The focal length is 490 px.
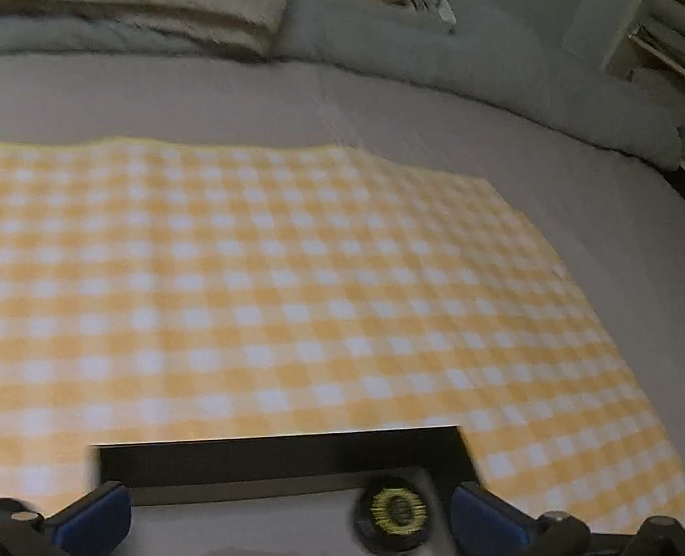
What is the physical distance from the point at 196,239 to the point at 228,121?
25.4 cm

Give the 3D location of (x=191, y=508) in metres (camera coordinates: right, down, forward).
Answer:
(-0.083, 0.127, 0.240)

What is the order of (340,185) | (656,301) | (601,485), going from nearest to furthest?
(601,485) < (340,185) < (656,301)

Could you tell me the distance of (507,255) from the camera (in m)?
0.580

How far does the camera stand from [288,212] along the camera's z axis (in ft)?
1.596

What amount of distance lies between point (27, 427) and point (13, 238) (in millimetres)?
188

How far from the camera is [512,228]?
25.16 inches

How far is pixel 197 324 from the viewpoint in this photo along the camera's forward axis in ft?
1.146

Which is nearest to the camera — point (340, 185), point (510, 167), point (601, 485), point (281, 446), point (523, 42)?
point (281, 446)

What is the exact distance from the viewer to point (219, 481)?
234mm

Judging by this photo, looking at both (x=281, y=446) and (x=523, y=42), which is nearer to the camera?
(x=281, y=446)

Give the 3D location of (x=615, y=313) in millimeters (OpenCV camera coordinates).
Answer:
(369, 31, 585)

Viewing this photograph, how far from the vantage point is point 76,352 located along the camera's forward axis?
295 millimetres

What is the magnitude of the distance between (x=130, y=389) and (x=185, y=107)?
445 mm

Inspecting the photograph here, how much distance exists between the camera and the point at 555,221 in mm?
715

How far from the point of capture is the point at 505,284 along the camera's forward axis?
1.742ft

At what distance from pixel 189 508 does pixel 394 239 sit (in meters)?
0.343

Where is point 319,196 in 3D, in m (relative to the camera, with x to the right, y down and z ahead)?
(-0.023, -0.088, 0.521)

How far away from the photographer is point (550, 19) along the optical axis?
1303 millimetres

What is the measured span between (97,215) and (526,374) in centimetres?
41.8

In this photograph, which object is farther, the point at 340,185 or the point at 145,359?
the point at 340,185

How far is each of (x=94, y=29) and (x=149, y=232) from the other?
0.517 metres

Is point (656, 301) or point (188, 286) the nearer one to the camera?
point (188, 286)
